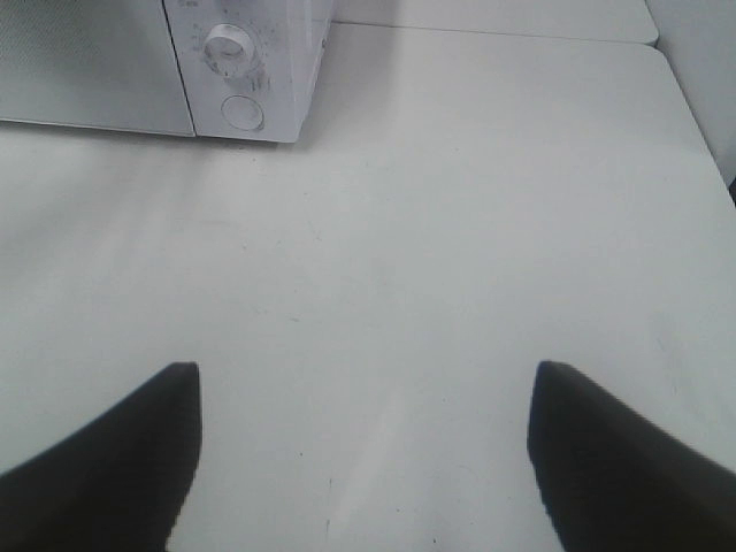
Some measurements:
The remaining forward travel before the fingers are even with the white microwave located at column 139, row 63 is 40 cm.
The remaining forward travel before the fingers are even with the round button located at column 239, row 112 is 41 cm.
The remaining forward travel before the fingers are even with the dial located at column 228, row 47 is 36 cm.
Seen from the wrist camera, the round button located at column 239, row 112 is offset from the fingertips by 10 cm left.
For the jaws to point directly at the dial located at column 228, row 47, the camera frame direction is up.
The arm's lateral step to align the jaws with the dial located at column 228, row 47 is 10 cm left.
